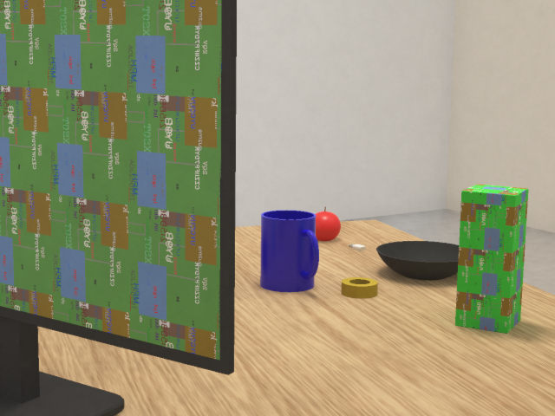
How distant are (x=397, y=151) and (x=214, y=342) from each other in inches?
187.39

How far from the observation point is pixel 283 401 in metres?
1.011

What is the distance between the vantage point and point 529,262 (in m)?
4.375

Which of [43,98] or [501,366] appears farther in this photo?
[501,366]

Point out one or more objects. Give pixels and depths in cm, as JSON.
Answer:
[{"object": "mug", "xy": [288, 250], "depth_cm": 144.0}]

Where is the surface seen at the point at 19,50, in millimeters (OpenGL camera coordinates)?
(-240, 147, -884)

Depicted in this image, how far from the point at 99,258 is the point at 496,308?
0.610m

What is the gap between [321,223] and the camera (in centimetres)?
179.9

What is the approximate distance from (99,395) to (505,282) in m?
0.559

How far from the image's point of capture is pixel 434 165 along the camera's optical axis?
18.553 ft

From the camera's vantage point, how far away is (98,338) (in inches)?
34.54

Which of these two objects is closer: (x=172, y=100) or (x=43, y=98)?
(x=172, y=100)

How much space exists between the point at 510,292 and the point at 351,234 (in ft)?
2.190

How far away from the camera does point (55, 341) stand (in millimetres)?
1201

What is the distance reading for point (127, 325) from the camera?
33.59 inches

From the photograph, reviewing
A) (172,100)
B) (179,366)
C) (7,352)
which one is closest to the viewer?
(172,100)

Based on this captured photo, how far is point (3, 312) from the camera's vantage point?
94.9cm

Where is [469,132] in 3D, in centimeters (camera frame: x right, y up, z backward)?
(112.1, 44.3, -554.0)
